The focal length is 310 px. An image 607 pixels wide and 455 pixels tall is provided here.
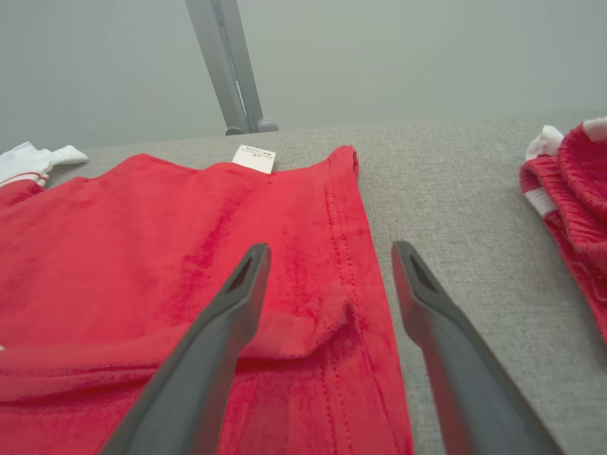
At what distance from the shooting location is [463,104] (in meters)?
0.549

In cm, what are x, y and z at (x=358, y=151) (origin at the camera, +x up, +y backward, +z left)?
(5.7, -23.6, -4.2)

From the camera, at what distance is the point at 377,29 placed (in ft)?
1.584

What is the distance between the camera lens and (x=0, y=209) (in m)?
0.202

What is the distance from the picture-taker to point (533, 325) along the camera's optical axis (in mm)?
120

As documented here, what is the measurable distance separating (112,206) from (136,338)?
0.104 metres

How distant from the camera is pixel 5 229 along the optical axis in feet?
0.609

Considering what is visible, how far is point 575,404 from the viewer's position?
9.9 cm

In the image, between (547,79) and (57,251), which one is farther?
(547,79)

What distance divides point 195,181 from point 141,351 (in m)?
0.114

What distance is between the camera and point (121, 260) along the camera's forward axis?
0.165 metres

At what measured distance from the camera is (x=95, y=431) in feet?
0.348

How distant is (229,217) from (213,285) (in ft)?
0.145

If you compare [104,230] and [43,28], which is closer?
[104,230]

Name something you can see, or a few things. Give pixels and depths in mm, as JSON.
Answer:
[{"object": "white label", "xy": [255, 157], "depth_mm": 218}, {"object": "garment", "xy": [135, 240], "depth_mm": 168}, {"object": "grey metal post", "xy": [227, 62], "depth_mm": 533}]

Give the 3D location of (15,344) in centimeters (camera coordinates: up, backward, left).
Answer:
(-4.9, -13.1, 12.0)

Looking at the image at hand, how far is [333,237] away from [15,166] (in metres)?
0.333

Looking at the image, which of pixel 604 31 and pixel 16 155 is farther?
pixel 604 31
